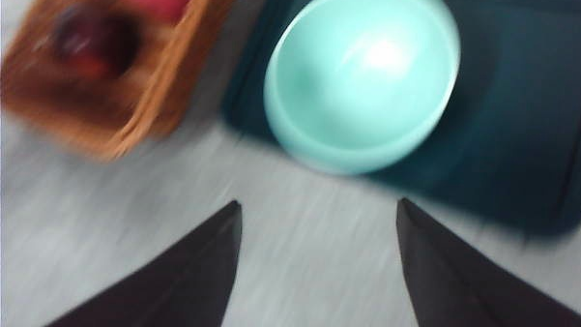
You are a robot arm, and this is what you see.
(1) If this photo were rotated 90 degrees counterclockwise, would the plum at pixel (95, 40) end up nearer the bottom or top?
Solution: bottom
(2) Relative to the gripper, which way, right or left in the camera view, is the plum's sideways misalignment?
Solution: left
